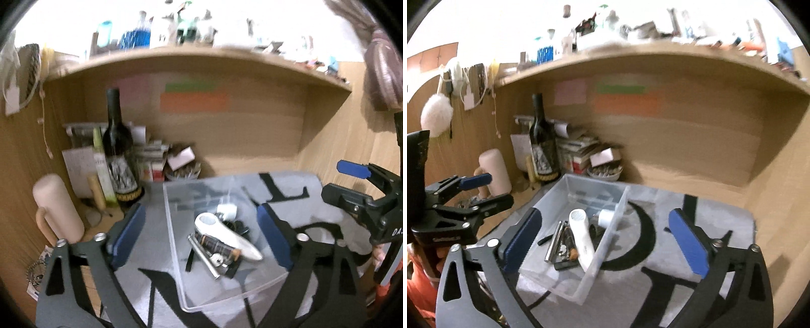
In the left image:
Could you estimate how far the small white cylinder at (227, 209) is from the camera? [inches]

12.5in

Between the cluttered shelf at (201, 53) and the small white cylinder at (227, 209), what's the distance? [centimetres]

30.3cm

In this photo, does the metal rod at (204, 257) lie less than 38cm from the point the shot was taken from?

yes

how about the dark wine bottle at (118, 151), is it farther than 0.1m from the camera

yes

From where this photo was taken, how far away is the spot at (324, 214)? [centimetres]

31.3cm

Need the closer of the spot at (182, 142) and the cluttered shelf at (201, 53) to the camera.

the cluttered shelf at (201, 53)

